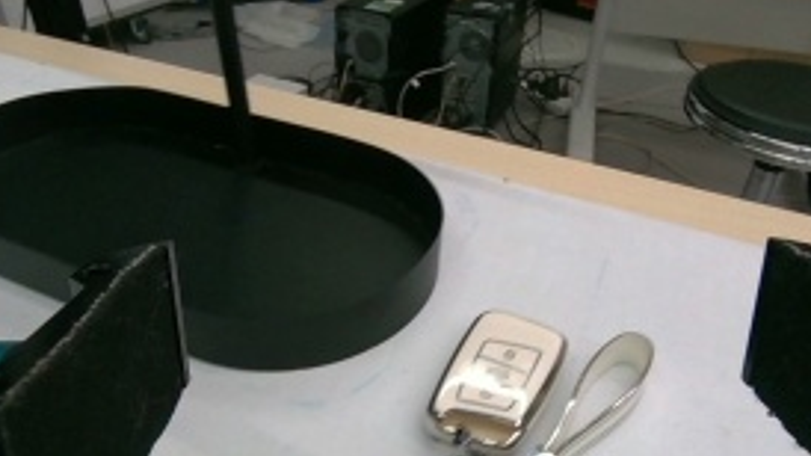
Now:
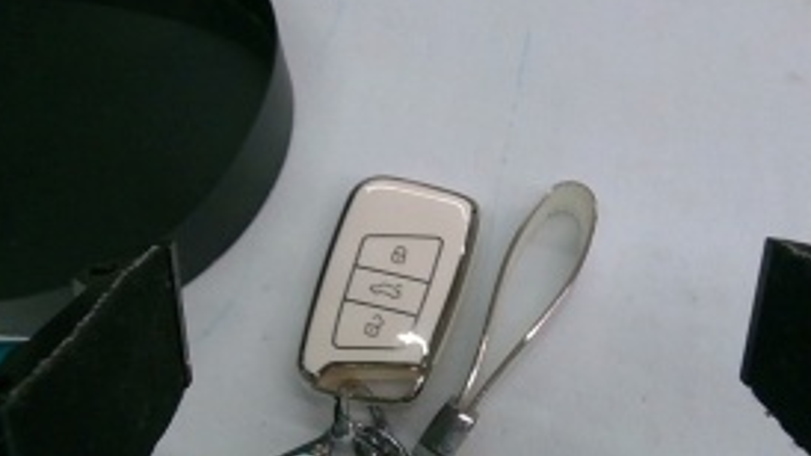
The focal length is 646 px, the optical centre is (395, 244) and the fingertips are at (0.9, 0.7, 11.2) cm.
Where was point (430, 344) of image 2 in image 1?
[527, 411]
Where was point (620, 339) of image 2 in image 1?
[668, 448]
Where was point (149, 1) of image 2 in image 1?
[346, 199]
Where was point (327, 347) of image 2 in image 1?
[451, 399]
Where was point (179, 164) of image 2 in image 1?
[352, 289]
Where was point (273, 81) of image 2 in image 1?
[433, 247]
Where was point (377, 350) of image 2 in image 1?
[488, 407]
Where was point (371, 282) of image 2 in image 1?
[488, 366]
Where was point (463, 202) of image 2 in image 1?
[557, 335]
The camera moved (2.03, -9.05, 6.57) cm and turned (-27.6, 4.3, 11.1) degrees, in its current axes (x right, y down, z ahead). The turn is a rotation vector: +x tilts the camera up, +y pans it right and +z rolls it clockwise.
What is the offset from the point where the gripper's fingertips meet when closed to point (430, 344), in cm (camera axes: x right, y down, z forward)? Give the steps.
Match in image 1: (527, 411)
Lens distortion: small
With the camera's turn undone = (527, 411) rotated by (27.6, -4.3, -11.1) degrees = (476, 71)
Shift in y = 71 - 344 = -273 px
Pixels from centre = 71 - 244 = -173 px
Depth = (focal length × move down - pixels from centre × move ahead) / shift = (646 × (-9.05) - (-173) × 6.57) / (-273) = (-5846.3 - (-1136.61)) / (-273) = -4709.69 / (-273) = 17.3 cm
Right of the camera = (x - centre x) × depth / focal length = (430 - 395) × 17.3 / 646 = 0.9 cm
Down from the camera = (y - centre y) × depth / focal length = (344 - 244) × 17.3 / 646 = 2.7 cm
Offset = (right, down, depth) - fingertips = (0.9, 2.7, 17.3) - (0.9, 0.7, 11.2) = (0.0, 2.0, 6.1) cm
Between the fingers? no
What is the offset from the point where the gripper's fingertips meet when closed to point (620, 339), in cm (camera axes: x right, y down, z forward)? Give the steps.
Match in image 1: (668, 448)
Lens distortion: small
With the camera's turn undone = (668, 448) rotated by (27.6, -4.3, -11.1) degrees = (611, 80)
Shift in y = 80 - 339 = -259 px
Pixels from centre = 80 - 244 = -164 px
Depth = (focal length × move down - pixels from centre × move ahead) / shift = (646 × (-9.05) - (-164) × 6.57) / (-259) = (-5846.3 - (-1077.48)) / (-259) = -4768.82 / (-259) = 18.4 cm
Right of the camera = (x - centre x) × depth / focal length = (620 - 395) × 18.4 / 646 = 6.4 cm
Down from the camera = (y - centre y) × depth / focal length = (339 - 244) × 18.4 / 646 = 2.7 cm
Offset = (right, down, depth) - fingertips = (6.4, 2.7, 18.4) - (0.9, 0.7, 11.2) = (5.5, 2.0, 7.2) cm
Between the fingers? no
